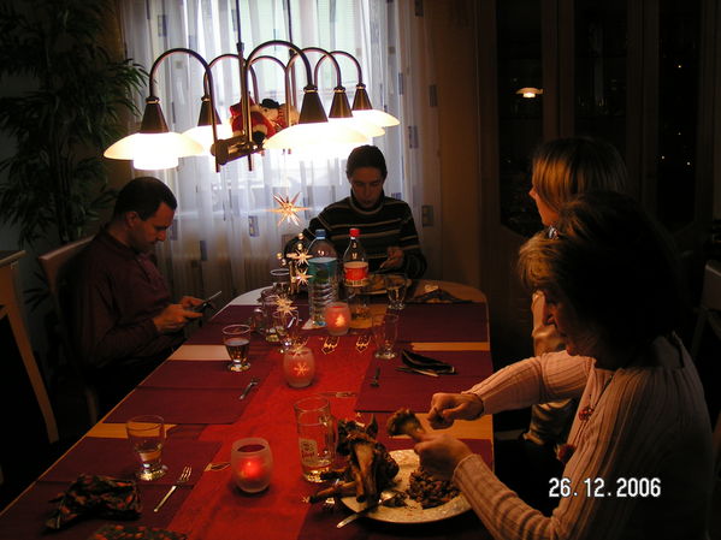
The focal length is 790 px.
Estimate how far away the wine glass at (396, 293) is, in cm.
272.8
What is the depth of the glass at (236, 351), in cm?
238.1
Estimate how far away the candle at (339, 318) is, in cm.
267.1
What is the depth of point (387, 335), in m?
2.38
